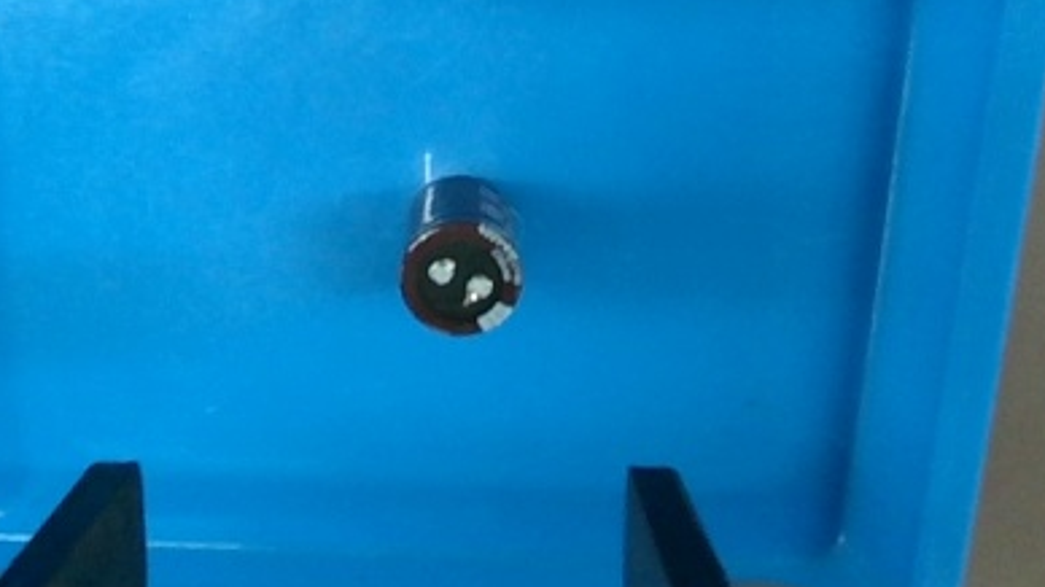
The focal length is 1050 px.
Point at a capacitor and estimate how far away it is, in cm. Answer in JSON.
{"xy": [459, 259], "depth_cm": 25.9}
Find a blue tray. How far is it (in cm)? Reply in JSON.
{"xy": [125, 14], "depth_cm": 28.9}
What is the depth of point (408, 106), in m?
0.296
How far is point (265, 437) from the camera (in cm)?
32.1
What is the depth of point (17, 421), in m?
0.319
